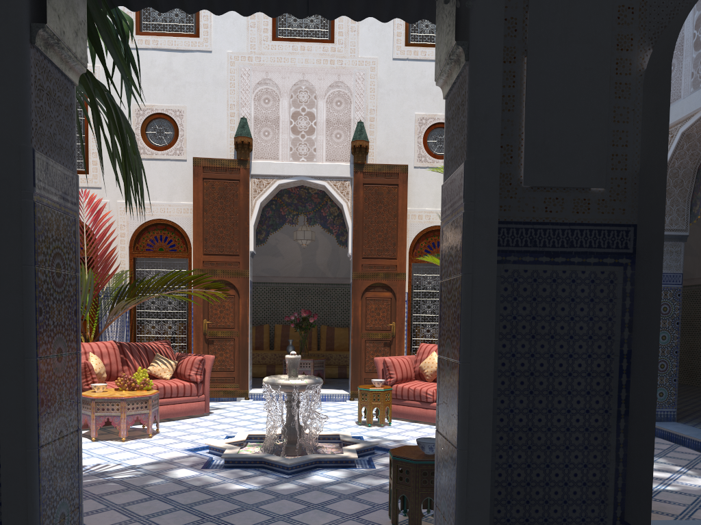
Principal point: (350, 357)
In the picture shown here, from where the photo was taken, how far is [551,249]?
1.84m

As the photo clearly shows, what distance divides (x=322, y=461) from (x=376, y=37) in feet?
15.7

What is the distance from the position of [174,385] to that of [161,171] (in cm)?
245

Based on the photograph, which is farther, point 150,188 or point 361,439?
point 150,188

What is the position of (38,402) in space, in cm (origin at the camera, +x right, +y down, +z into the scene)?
(-79, 12, 152)

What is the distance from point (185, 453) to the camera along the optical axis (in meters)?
3.91

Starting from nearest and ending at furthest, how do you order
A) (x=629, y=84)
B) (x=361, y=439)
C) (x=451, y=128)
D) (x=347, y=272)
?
(x=451, y=128) → (x=629, y=84) → (x=361, y=439) → (x=347, y=272)

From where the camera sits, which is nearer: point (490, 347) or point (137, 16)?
point (490, 347)

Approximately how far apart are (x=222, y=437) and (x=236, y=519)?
74.8 inches

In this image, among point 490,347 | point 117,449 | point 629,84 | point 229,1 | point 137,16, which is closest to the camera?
point 490,347

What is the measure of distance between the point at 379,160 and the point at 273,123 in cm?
117

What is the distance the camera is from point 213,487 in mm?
3140

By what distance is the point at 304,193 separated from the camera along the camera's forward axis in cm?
660

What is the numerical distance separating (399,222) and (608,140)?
4.58m

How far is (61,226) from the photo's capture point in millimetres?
1642

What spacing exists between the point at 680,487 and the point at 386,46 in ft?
17.0

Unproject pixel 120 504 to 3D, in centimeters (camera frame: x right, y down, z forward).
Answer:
(-109, 69, 283)

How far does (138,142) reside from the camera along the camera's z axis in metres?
6.20

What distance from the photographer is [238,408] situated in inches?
232

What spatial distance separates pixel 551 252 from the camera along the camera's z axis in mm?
1840

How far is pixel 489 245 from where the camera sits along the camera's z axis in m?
1.54

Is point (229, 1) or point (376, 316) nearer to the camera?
point (229, 1)

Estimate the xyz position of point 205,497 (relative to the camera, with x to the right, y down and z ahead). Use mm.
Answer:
(-714, 693, 2958)
